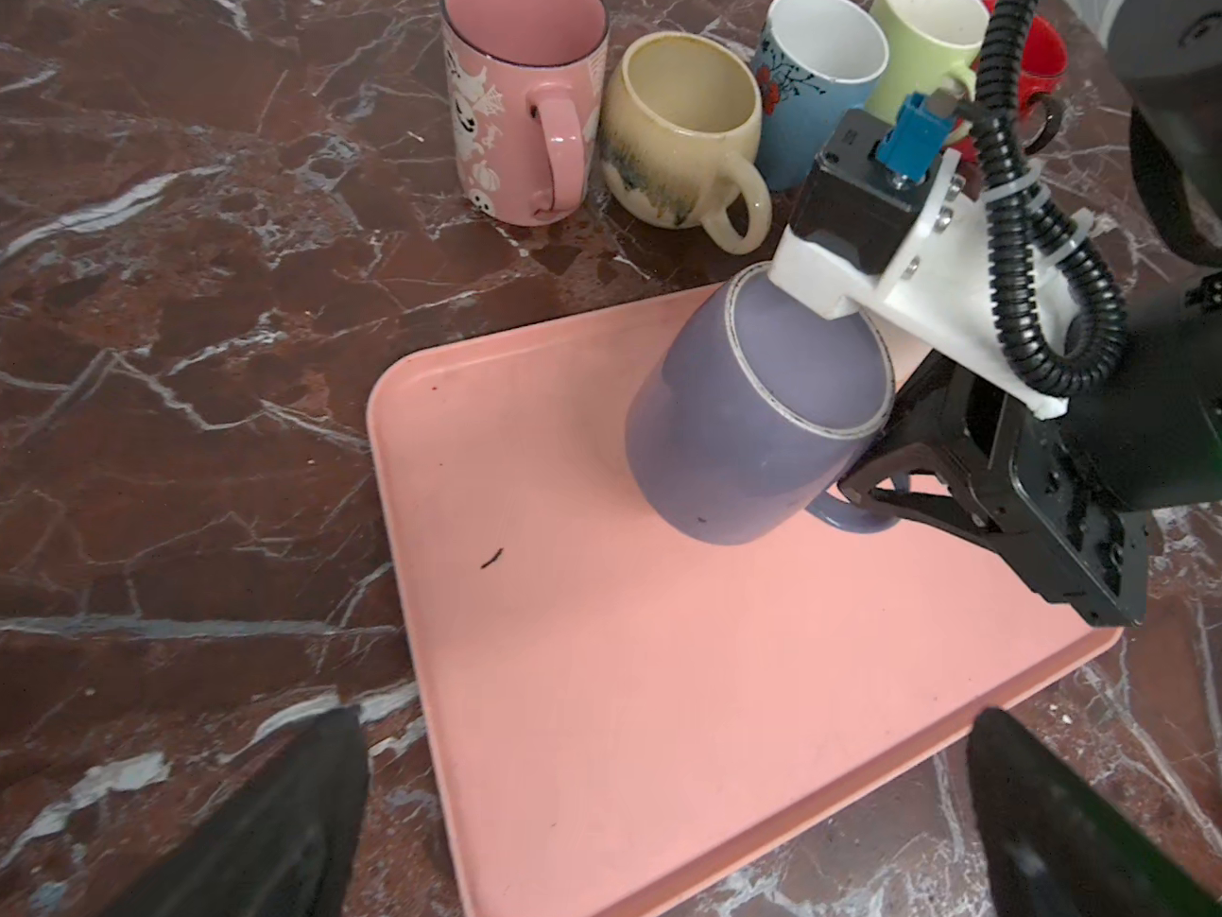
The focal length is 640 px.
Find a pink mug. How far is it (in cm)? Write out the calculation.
Pixel: (523, 12)
Endpoints: (450, 94), (602, 79)
Size in the image = √((602 − 450)² + (94 − 79)²) = 153 px
Physical size ≈ 8.1 cm
Distance from the camera = focal length × physical size ÷ size in the image = 640 × 8.1 ÷ 153 = 33.9 cm
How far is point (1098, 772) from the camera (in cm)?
33.8
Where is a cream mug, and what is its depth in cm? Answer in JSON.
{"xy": [662, 146], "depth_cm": 36.5}
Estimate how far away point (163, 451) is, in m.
0.31
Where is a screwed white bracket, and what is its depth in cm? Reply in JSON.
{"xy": [933, 291], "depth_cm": 18.0}
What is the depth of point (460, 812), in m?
0.27
